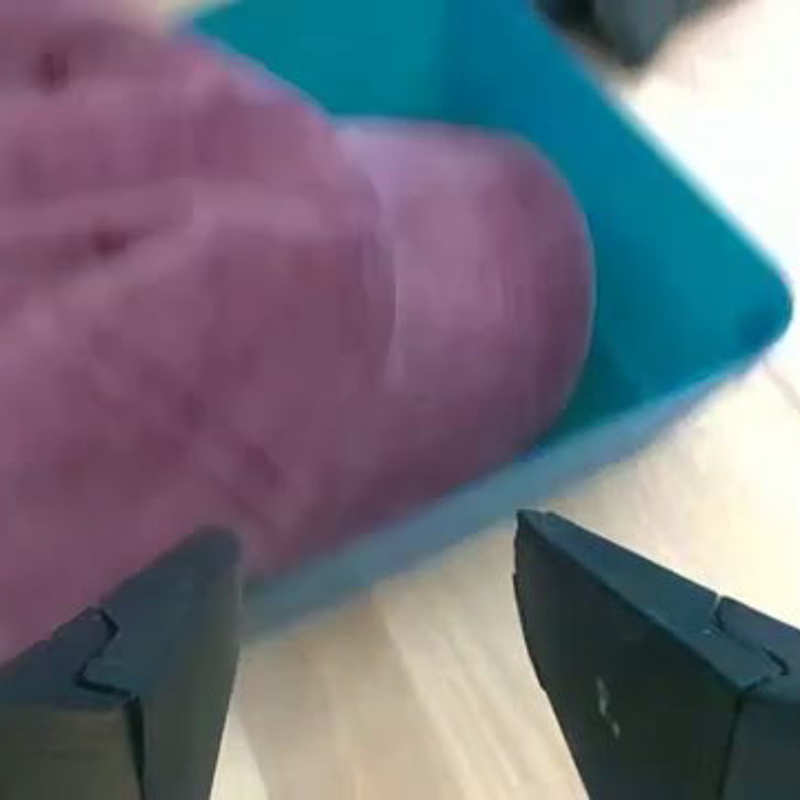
What would it take, sideways and vertically, for the arm to point at the maroon hat in m? Reply in plain English.
=> For the TCP to aim directly at the maroon hat, the required in-plane correction is 0.059 meters to the left and 0.050 meters up.
What would it take, sideways and vertically, for the arm to point at the blue tray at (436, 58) in m? Reply in plain English.
=> For the TCP to aim directly at the blue tray, the required in-plane correction is 0.036 meters to the right and 0.086 meters up.
How far away from the viewer does the blue tray sit in m? Reply in plain English.
=> The distance between the camera and the blue tray comes out to 0.258 meters.
how far is the maroon hat in front of gripper along the direction its pointing
Answer in m. Reply in plain English.
=> To be level with the maroon hat, the gripper must still advance 0.047 meters.
